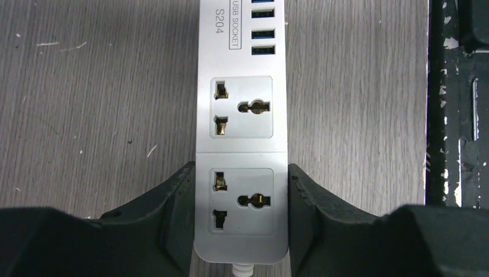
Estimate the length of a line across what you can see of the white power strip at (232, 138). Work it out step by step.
Real size ≈ 4.7 cm
Opposite edges: (196, 138), (287, 138)
Apparent size = 287 - 196 = 91 px
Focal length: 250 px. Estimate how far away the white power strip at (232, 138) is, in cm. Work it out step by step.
Depth = focal length * real size / apparent size = 250 * 4.7 / 91 = 12.9 cm
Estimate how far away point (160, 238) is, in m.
0.081
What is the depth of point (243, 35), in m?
0.135
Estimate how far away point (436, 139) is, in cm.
15.5
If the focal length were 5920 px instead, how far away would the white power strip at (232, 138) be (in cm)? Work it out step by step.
Depth = focal length * real size / apparent size = 5920 * 4.7 / 91 = 305.8 cm
